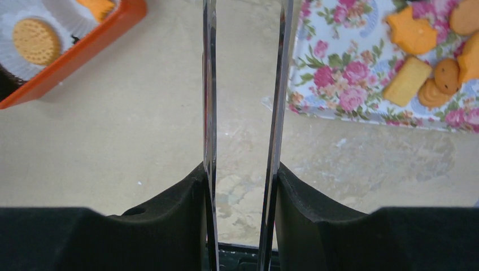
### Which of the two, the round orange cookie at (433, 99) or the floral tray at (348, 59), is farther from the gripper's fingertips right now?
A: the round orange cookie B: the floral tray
A

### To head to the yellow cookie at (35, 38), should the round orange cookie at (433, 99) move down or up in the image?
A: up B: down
A

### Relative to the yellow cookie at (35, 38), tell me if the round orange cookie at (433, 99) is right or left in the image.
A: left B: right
B

